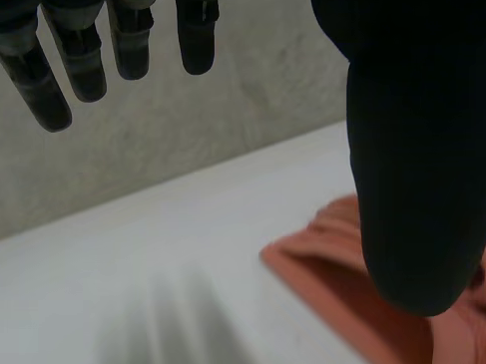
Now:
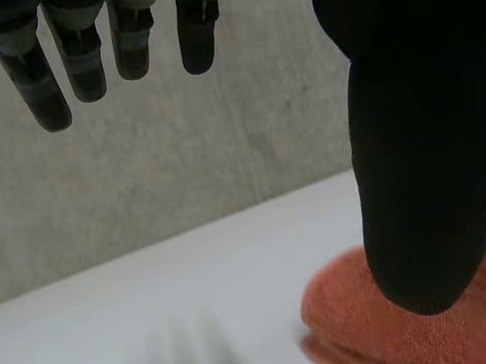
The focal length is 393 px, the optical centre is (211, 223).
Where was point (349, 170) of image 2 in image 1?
[341, 122]
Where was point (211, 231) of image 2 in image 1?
[203, 177]
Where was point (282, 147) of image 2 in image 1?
[276, 96]
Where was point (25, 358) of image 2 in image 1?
[24, 285]
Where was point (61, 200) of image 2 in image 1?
[54, 142]
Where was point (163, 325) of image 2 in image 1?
[159, 253]
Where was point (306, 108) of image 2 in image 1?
[301, 58]
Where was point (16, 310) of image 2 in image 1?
[10, 248]
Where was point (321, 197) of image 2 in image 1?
[312, 146]
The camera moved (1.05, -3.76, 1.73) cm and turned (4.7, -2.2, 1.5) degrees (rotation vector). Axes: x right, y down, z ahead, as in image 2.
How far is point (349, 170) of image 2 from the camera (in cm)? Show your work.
In image 1: (341, 122)
Lens distortion: small
Without the rotation = (341, 122) rotated by (-4.7, 2.2, -1.5) degrees = (353, 151)
Shift in y = 151 - 170 = -19 px
Pixels from centre = 151 - 223 = -72 px
Depth = (focal length * move down - pixels from centre * move ahead) / shift = (393 * (-3.76) - (-72) * 1.73) / (-19) = (-1477.68 - (-124.56)) / (-19) = -1353.12 / (-19) = 71.2 cm
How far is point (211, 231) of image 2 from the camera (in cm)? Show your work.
In image 1: (203, 177)
Lens distortion: small
Without the rotation = (203, 177) rotated by (-4.7, 2.2, -1.5) degrees = (217, 209)
Shift in y = 209 - 231 = -22 px
Pixels from centre = 209 - 223 = -14 px
Depth = (focal length * move down - pixels from centre * move ahead) / shift = (393 * (-3.76) - (-14) * 1.73) / (-22) = (-1477.68 - (-24.22)) / (-22) = -1453.46 / (-22) = 66.1 cm
